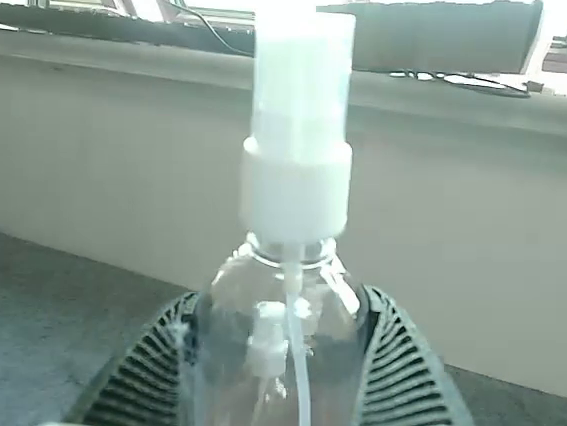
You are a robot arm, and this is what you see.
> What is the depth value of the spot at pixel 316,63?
0.087 metres
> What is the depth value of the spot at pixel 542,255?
0.402 metres
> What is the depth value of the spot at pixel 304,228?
0.097 metres
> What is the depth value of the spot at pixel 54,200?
0.586 metres
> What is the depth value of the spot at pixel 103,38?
0.470 metres
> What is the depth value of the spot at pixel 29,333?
0.418 metres
